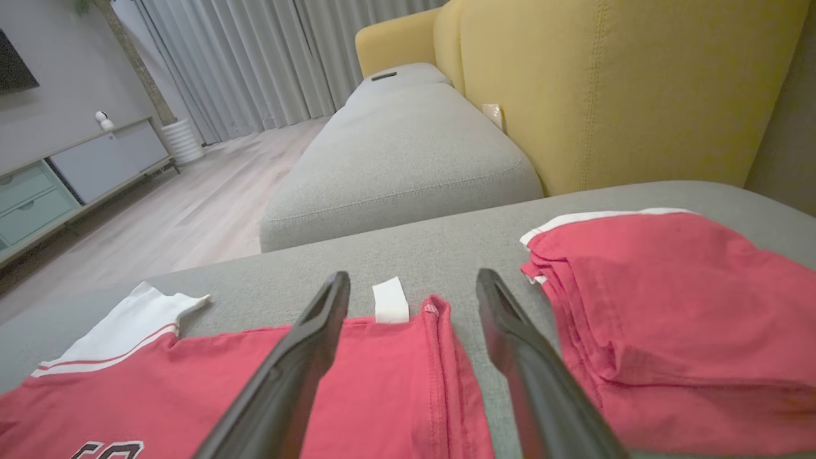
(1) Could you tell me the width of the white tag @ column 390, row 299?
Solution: 2.6 centimeters
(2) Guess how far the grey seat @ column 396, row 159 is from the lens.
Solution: 63.0 centimeters
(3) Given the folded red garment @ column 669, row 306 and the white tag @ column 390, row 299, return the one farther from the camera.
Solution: the white tag
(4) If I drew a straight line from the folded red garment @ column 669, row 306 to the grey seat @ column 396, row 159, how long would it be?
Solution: 53.9 centimeters
